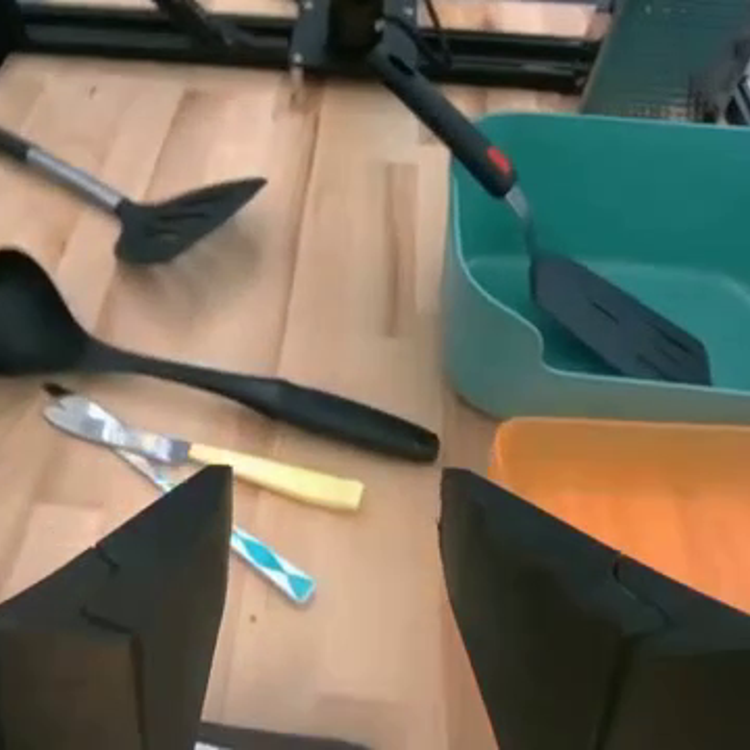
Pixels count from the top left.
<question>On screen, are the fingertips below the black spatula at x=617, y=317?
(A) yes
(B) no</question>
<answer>A</answer>
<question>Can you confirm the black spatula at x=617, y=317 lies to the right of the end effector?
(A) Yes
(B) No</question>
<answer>A</answer>
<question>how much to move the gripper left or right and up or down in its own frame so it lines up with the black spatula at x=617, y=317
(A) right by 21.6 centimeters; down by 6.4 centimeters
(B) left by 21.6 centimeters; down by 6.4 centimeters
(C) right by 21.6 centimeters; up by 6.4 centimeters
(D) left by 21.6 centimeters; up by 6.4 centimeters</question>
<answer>A</answer>
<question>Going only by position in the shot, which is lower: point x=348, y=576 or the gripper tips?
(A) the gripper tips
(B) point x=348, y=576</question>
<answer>B</answer>
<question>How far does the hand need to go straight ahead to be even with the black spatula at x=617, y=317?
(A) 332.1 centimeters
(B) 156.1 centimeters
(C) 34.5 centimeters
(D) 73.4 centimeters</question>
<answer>C</answer>
